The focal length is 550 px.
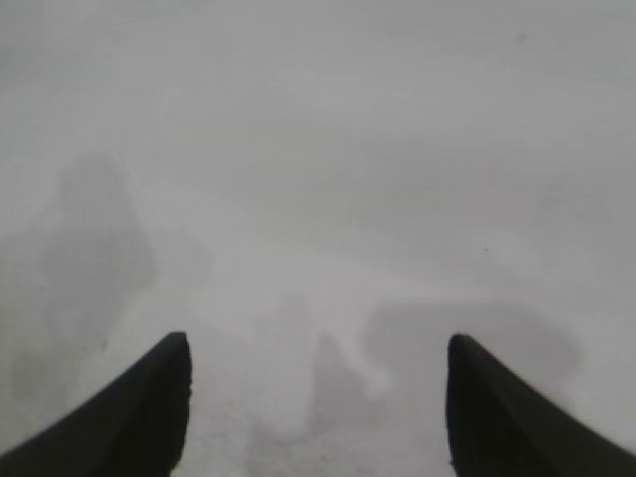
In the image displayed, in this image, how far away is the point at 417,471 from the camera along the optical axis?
0.221 m

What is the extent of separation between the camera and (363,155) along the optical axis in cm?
27.0

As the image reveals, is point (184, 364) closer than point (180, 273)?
Yes

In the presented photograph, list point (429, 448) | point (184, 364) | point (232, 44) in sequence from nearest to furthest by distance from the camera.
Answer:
point (184, 364) < point (429, 448) < point (232, 44)

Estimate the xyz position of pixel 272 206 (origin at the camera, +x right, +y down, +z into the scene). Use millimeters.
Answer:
(-23, -16, 274)

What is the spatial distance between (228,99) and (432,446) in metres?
0.201

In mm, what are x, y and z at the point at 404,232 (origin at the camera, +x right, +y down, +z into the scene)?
(40, -3, 252)

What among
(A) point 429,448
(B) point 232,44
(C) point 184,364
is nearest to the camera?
(C) point 184,364

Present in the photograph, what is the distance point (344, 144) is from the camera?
27.4 centimetres

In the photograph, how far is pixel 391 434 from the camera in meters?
0.227

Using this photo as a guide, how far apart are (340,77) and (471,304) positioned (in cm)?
13.5

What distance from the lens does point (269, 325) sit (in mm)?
254

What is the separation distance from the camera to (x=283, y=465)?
23.4 centimetres

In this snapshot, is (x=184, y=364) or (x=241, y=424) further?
(x=241, y=424)

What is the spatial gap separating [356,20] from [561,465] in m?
0.266

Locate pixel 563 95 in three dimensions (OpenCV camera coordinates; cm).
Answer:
(11.3, -6.6, 25.3)

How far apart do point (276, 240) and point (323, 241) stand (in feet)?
0.078

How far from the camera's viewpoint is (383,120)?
27.3 cm

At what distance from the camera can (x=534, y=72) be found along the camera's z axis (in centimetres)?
26.0

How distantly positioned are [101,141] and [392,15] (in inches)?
6.94

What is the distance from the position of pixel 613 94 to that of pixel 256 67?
178 millimetres

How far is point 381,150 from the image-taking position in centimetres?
26.8

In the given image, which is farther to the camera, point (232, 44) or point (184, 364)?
point (232, 44)
